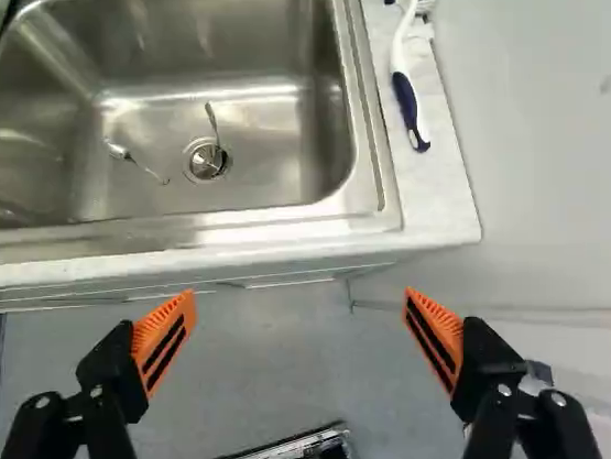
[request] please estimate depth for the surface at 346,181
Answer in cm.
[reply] around 34.2 centimeters
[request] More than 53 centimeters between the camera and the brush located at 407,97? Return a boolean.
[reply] false
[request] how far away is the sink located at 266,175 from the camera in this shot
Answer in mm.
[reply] around 574 millimeters
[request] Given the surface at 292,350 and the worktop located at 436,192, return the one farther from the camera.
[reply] the surface at 292,350
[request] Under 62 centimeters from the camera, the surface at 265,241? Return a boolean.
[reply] true
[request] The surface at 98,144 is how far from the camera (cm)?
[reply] around 55.7 centimeters
